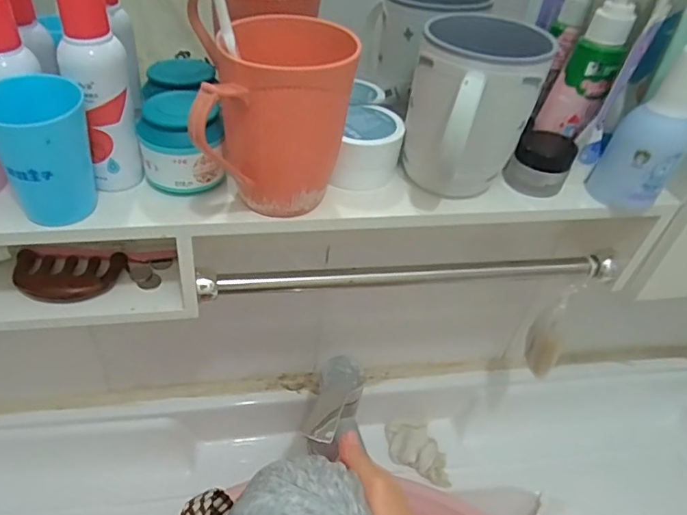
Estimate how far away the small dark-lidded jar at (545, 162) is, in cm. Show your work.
Edges: (555, 133), (524, 194)
Physical size ≈ 5.4 cm
Size in the image = √((555 - 524)² + (194 - 133)²) = 68 px
Focal length ≈ 530 px
Distance from the camera = focal length · physical size / size in the image = 530 · 5.4 / 68 = 42.1 cm
